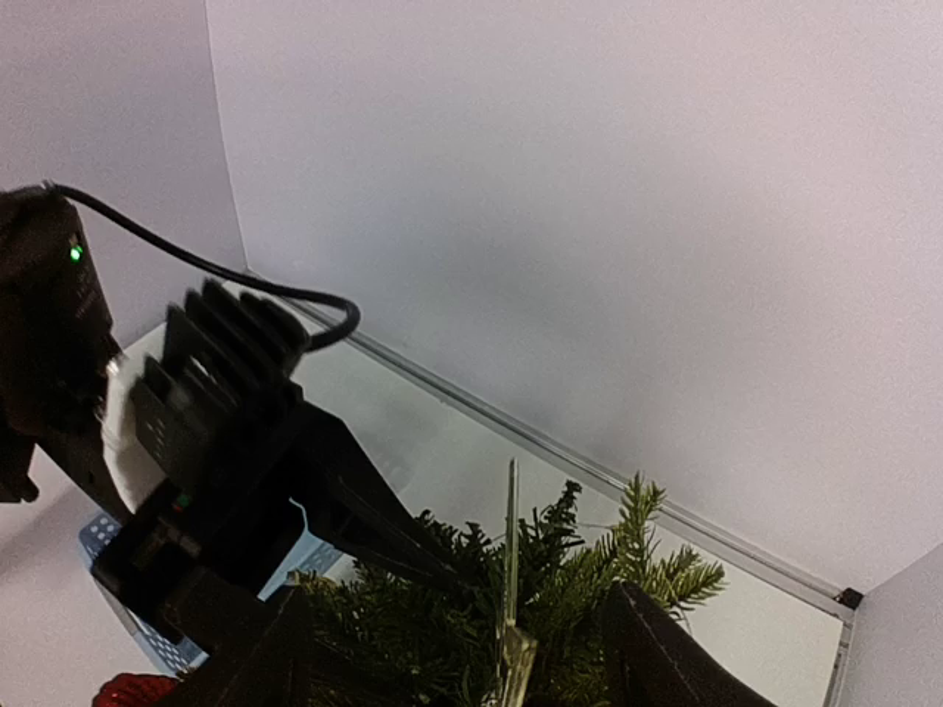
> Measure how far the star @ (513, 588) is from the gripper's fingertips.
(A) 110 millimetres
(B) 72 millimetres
B
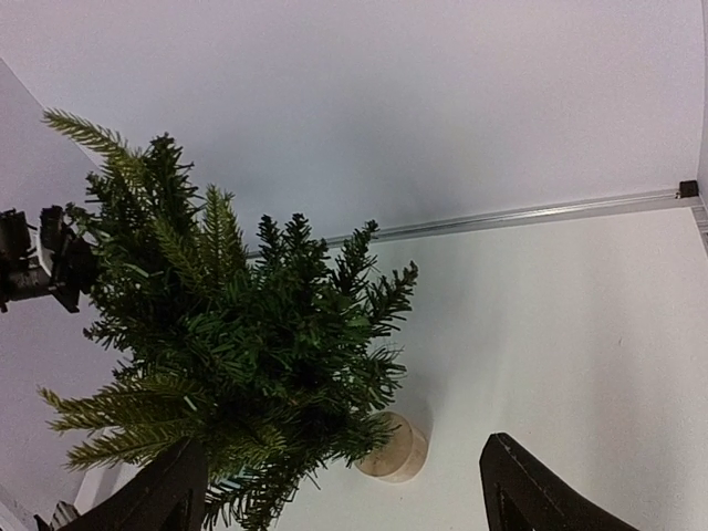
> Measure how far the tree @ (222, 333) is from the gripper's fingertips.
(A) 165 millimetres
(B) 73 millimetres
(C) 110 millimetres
C
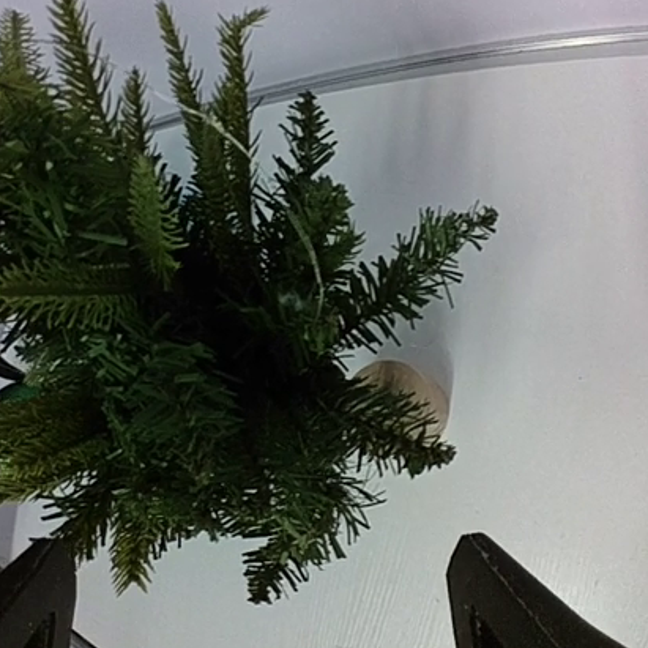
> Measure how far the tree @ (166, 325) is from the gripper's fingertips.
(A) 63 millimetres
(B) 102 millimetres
B
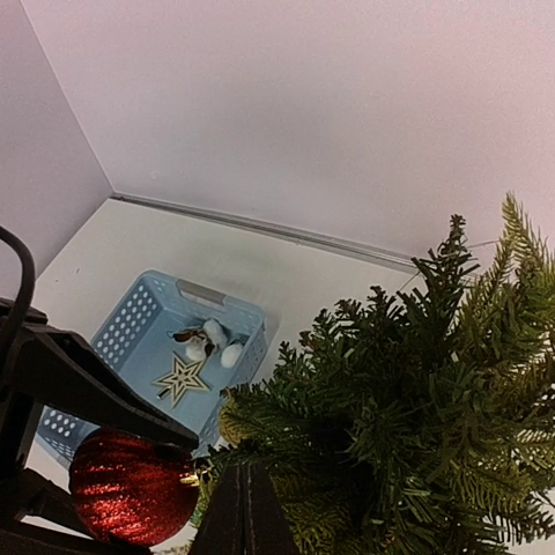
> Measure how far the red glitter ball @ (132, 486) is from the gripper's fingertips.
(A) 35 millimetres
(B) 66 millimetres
B
